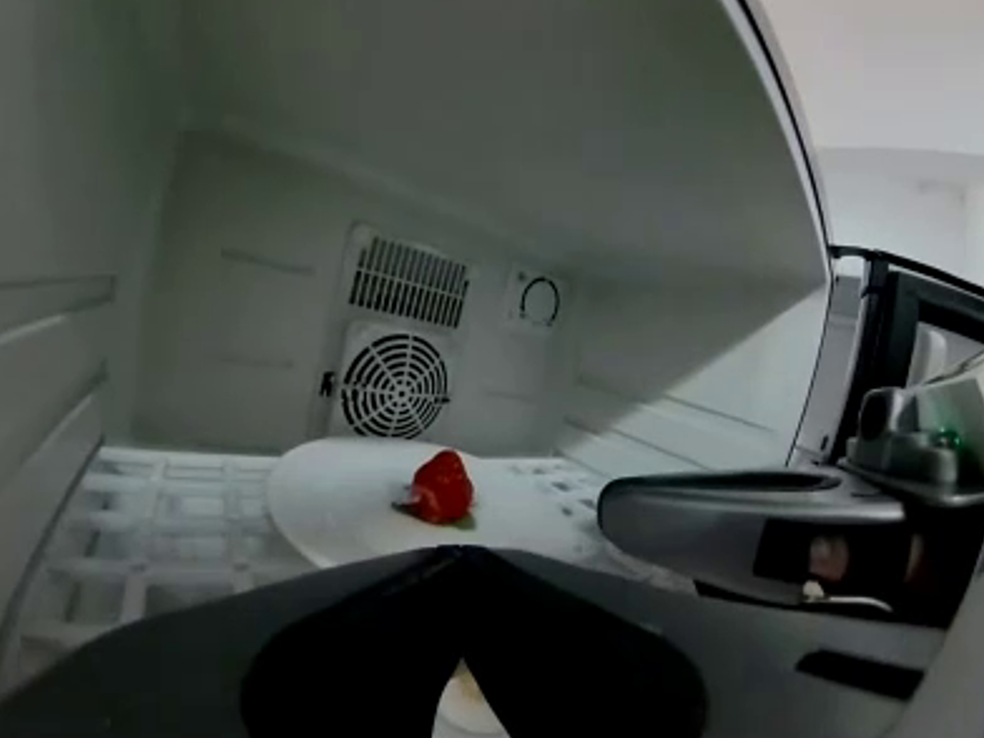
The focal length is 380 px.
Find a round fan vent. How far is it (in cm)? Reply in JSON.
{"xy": [397, 387], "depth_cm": 25.3}
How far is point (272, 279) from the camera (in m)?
0.20
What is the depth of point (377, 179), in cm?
21.3
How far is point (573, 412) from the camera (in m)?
0.34
